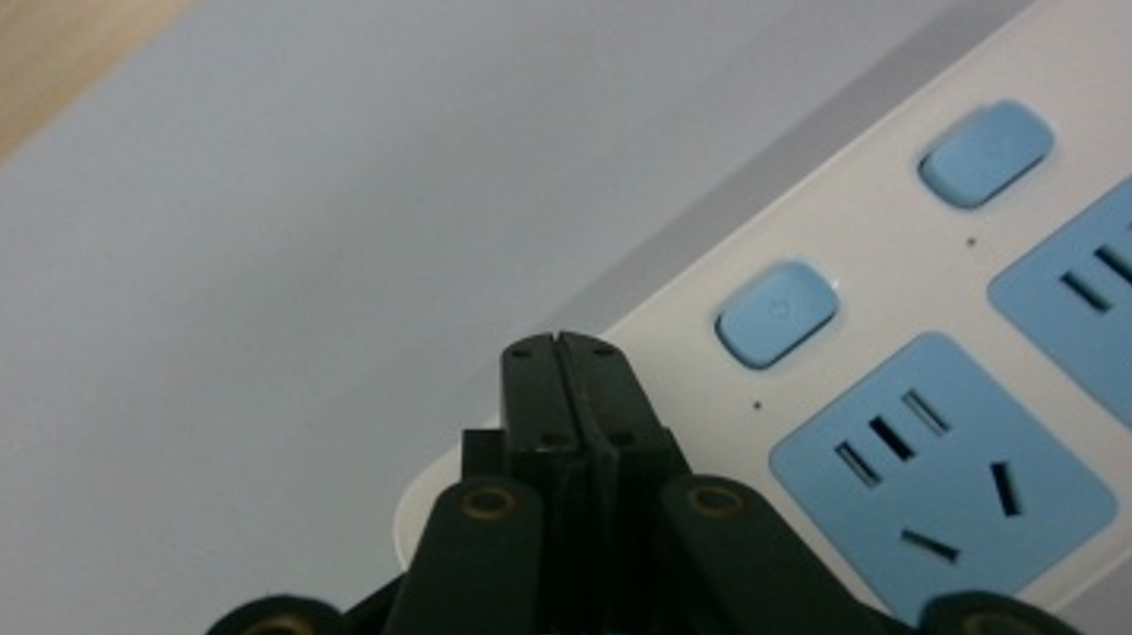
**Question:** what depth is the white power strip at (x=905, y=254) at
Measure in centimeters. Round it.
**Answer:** Maybe 11 centimeters.

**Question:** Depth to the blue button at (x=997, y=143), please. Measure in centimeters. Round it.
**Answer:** Estimated at 11 centimeters.

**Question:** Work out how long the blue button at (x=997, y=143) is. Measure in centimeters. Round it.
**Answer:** Probably 2 centimeters.

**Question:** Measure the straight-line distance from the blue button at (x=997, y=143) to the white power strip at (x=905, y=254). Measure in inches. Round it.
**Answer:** I'd say 1 inch.

